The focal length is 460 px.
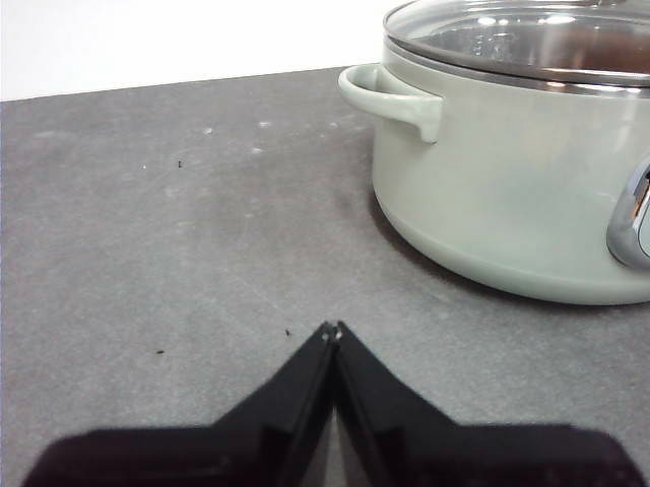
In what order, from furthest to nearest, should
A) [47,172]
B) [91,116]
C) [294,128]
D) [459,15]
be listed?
[91,116] → [294,128] → [47,172] → [459,15]

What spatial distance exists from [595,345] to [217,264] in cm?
24.1

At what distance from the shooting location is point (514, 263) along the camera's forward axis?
250 millimetres

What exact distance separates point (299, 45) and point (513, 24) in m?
0.406

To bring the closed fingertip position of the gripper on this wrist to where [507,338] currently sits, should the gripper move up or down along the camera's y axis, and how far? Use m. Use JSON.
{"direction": "down", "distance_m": 0.026}

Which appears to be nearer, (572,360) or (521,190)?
(521,190)

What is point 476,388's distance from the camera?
0.237m

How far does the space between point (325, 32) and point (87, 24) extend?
32.7cm

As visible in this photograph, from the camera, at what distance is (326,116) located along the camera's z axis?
54.9 cm

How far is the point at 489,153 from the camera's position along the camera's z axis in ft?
0.749

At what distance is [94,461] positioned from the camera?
5.3cm

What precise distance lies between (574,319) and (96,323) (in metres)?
0.286

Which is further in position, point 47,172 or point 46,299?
point 47,172

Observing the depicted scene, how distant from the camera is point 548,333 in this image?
0.265m

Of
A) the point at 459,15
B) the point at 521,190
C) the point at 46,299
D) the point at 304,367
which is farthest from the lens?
the point at 459,15

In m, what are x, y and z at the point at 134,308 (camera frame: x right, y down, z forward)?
(-0.125, 0.041, 0.292)

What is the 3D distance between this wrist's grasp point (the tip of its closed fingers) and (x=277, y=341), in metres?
0.141

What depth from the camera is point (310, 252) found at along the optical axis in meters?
0.334

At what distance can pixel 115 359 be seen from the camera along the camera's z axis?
0.853 ft

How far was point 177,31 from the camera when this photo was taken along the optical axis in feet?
2.122

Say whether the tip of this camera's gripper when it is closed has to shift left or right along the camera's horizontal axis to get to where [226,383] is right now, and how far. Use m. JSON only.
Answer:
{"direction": "left", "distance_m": 0.056}

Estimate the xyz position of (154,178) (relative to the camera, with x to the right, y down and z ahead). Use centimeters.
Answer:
(-16.7, -6.3, 43.6)

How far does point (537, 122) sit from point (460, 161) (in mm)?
42

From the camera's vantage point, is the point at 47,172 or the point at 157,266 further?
the point at 47,172

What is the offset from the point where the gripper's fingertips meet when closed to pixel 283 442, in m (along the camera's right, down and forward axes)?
(-0.007, 0.002, -0.064)

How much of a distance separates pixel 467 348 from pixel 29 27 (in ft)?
2.199

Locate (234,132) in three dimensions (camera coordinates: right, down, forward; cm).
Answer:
(-11.1, -12.6, 52.0)
